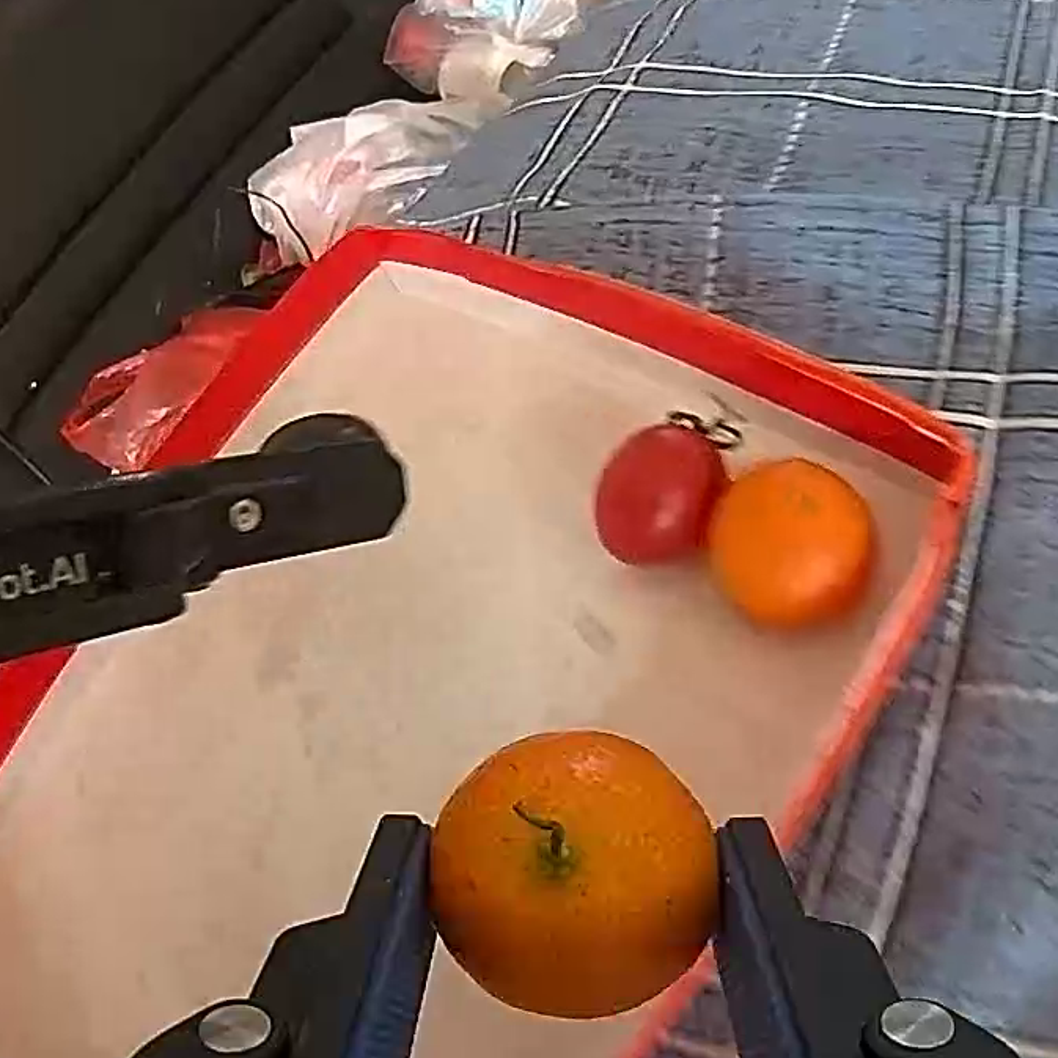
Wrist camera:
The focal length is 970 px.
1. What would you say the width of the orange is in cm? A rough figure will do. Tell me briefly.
3 centimetres or so.
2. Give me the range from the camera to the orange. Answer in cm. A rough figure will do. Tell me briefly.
10 centimetres.
